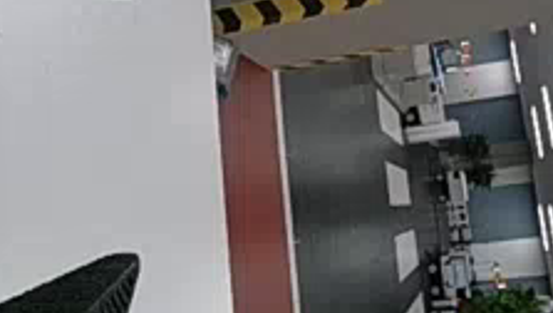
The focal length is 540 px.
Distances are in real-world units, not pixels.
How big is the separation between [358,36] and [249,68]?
681 mm

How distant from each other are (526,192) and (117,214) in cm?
1110.3

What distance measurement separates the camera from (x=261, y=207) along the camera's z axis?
2.993 m

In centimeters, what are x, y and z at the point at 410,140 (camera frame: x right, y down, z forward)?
(235.2, -27.9, 920.9)

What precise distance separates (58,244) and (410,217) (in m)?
8.076

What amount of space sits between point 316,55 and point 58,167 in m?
2.597

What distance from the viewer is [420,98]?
8.953 meters

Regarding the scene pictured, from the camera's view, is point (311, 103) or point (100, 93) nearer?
point (100, 93)

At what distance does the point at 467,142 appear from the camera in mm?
10551

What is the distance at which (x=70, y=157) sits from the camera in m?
0.397

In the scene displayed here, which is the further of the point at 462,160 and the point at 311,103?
the point at 462,160

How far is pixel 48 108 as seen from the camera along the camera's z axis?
38.2cm

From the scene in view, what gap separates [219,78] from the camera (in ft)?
7.386

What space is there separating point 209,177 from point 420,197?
9.280 meters

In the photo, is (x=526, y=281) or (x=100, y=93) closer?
(x=100, y=93)

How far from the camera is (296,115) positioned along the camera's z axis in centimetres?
371.6

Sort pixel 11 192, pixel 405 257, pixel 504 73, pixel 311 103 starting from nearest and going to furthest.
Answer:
1. pixel 11 192
2. pixel 311 103
3. pixel 405 257
4. pixel 504 73

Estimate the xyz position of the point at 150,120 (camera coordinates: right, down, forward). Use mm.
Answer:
(-109, -32, 492)

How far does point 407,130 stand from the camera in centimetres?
913.8

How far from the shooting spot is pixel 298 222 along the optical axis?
349.3 cm

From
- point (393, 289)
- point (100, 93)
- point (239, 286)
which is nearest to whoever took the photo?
point (100, 93)

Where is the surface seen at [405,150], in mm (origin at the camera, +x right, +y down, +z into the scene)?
(2160, -101, 8794)

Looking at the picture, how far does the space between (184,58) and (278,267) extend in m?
2.666
